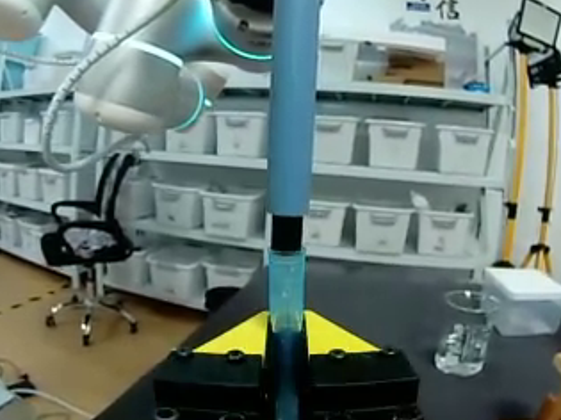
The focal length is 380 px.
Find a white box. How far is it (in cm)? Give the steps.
Location: (394, 137)
Edges: (369, 144), (419, 144)
Apparent size = 419 - 369 = 50 px
True size ≈ 24.9 cm
Depth = focal length × true size / apparent size = 380 × 24.9 / 50 = 189.2 cm
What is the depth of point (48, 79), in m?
2.260
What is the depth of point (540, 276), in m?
0.475
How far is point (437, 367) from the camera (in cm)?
35.6
